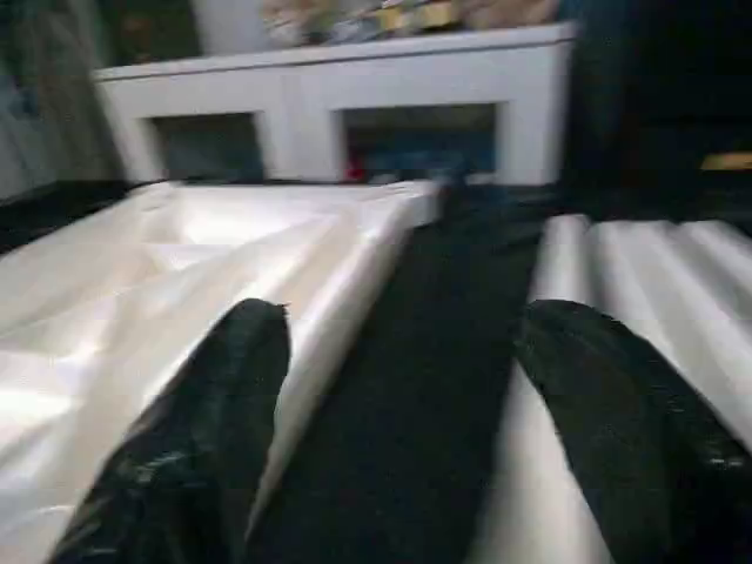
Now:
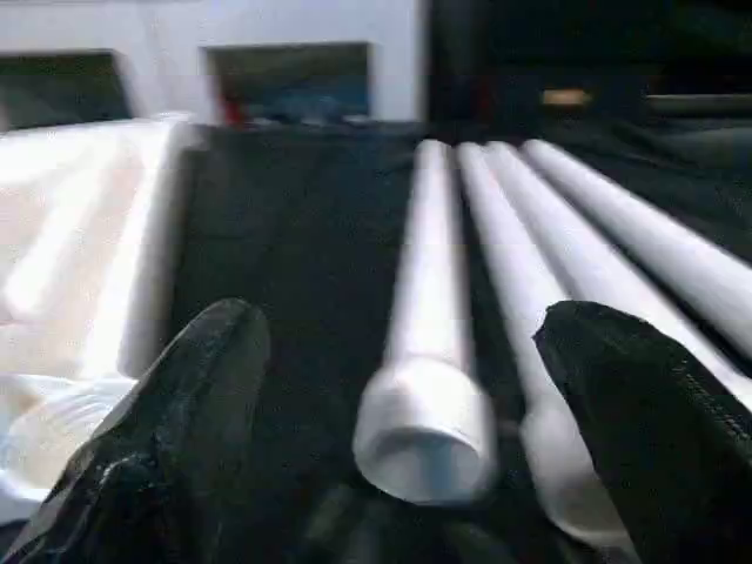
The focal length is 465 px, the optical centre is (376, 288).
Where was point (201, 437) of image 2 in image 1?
on the gripper
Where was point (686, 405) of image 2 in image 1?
on the gripper
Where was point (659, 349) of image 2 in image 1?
on the gripper
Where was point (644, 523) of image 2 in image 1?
on the gripper
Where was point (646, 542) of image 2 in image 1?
on the gripper
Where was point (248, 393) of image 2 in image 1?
on the gripper
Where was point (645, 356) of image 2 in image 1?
on the gripper
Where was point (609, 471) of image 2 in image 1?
on the gripper
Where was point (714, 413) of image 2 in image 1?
on the gripper
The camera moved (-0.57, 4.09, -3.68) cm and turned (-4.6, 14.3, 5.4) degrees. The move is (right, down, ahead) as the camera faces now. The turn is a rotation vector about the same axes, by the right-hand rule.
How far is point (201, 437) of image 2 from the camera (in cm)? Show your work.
Match in image 1: it moves with the camera, so can't triangulate
Estimated depth ≈ 6.7 cm
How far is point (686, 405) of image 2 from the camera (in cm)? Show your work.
Match in image 1: it moves with the camera, so can't triangulate
Estimated depth ≈ 6.4 cm
